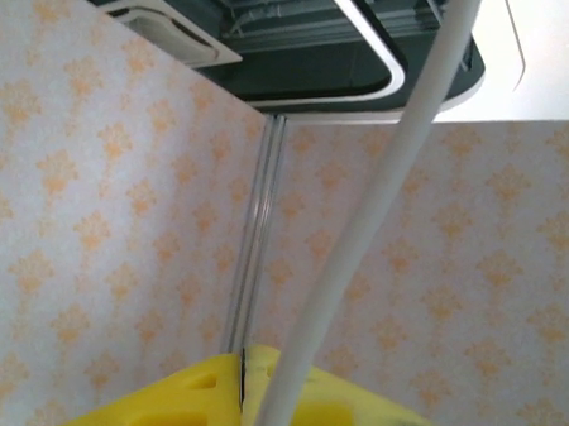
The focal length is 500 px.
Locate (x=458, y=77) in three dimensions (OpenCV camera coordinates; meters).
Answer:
(1.139, -0.892, 3.322)

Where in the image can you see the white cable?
[383,180]

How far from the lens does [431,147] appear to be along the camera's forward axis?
0.807 m

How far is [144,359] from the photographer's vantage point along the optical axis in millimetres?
745

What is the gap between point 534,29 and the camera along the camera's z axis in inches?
97.85

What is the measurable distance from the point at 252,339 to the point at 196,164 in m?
0.338

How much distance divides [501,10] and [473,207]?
2.001 meters

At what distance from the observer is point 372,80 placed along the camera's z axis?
3.429m

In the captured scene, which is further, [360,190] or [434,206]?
[360,190]

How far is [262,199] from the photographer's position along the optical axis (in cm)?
92.4

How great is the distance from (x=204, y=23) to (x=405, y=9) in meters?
1.277

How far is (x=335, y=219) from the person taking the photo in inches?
34.44

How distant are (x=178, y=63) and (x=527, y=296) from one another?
1.964 ft

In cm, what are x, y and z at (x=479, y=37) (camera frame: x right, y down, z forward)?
(101.3, -91.6, 262.3)

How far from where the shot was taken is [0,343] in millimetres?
550

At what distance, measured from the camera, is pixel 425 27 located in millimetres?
3179

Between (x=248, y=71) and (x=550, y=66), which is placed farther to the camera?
(x=248, y=71)

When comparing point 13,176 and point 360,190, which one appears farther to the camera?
point 360,190
